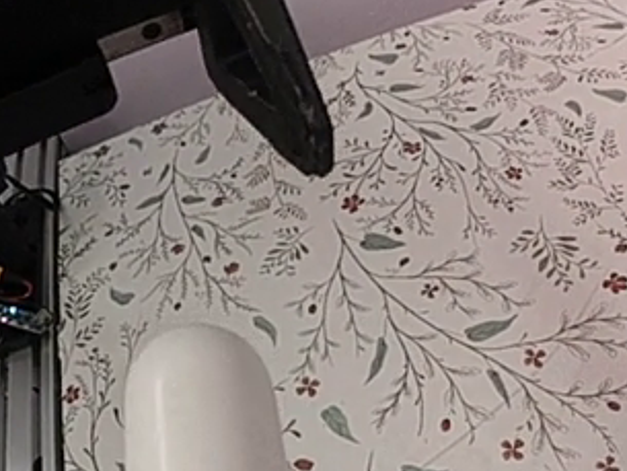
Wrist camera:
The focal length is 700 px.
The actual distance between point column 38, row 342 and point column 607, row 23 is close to 60 centimeters.
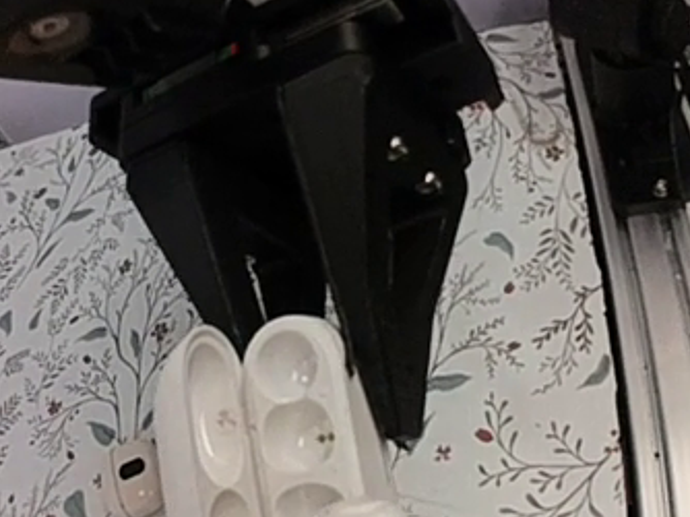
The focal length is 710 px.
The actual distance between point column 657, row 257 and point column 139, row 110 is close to 36 centimeters.
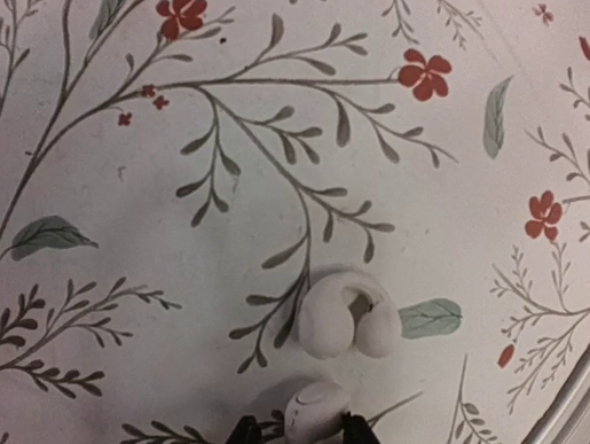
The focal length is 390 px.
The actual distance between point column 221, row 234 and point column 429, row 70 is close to 8 centimeters.
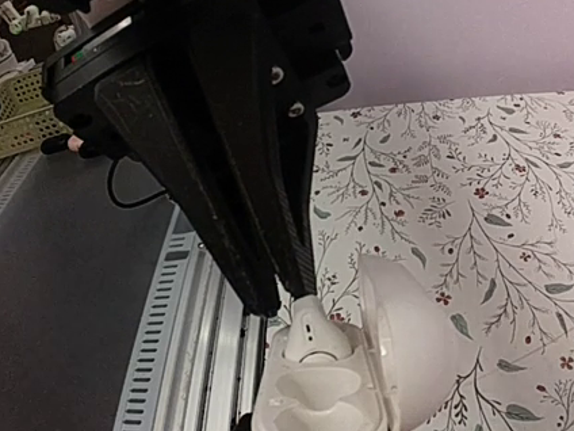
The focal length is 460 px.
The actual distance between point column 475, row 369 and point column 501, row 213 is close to 20 centimeters.
